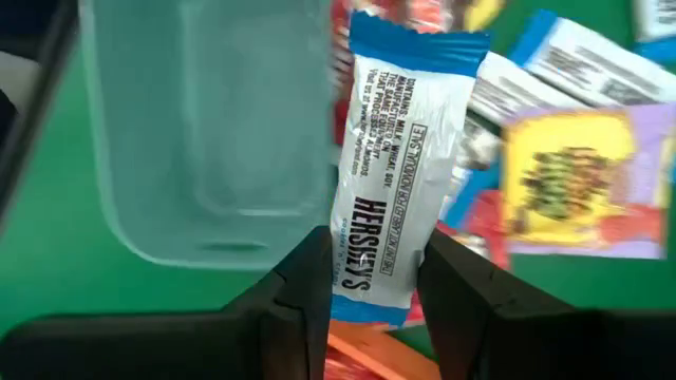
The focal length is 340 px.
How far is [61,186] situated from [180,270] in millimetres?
99

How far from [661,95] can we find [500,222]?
3.90 inches

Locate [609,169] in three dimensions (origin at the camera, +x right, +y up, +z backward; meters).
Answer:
(0.137, 0.011, -0.169)

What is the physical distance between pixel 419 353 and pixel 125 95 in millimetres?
216

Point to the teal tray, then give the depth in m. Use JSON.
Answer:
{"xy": [201, 137], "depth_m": 0.210}

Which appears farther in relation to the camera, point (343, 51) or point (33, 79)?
point (33, 79)

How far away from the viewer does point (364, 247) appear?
94mm

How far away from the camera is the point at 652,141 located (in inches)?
6.67

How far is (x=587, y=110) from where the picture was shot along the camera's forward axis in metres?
0.174

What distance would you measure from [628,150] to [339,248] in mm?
165

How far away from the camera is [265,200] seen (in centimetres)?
20.9

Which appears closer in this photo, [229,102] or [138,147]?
[138,147]

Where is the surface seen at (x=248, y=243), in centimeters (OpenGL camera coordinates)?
(-4.5, -2.7, -17.8)

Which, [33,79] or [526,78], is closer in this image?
[526,78]

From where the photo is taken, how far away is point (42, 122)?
0.734ft

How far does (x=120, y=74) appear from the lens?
0.160 m

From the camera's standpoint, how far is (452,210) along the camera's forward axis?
7.29 inches

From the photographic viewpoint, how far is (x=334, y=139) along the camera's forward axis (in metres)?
0.196
